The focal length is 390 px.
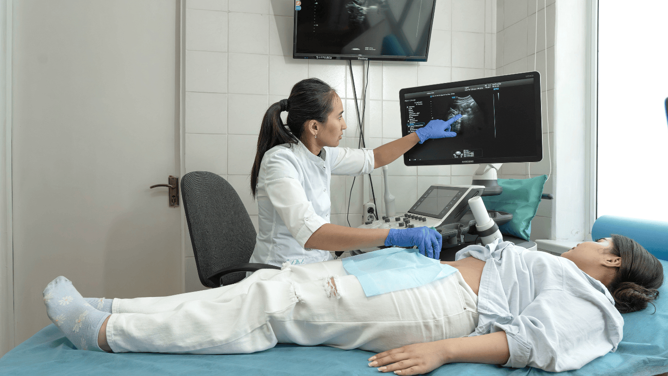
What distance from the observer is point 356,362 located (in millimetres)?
942

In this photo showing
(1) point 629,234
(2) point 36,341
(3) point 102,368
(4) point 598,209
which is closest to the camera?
(3) point 102,368

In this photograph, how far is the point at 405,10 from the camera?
2162mm

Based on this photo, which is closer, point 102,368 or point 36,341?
point 102,368

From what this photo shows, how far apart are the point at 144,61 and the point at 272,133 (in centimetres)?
116

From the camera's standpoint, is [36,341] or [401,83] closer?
[36,341]

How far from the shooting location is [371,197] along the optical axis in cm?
234

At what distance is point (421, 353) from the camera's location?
0.93 m

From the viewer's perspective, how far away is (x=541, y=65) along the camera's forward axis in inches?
81.7

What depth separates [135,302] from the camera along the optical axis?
3.60ft

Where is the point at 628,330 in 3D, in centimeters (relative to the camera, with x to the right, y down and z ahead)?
(82, 40, 108)

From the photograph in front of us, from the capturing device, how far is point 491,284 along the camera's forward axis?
1.12 m

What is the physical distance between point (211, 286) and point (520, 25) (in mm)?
2140

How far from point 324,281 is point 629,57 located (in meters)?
1.86

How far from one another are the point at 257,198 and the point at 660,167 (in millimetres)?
1776

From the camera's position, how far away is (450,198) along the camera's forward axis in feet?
5.39

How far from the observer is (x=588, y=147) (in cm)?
203

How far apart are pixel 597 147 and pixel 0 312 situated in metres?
3.16

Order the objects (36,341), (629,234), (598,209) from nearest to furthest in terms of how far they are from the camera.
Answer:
(36,341) < (629,234) < (598,209)

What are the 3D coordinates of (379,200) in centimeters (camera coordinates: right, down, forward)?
(27, 7, 234)

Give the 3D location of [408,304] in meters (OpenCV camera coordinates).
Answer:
(0.20, 0.30, 1.02)

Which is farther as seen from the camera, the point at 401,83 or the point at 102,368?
the point at 401,83

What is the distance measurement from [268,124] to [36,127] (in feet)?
4.85
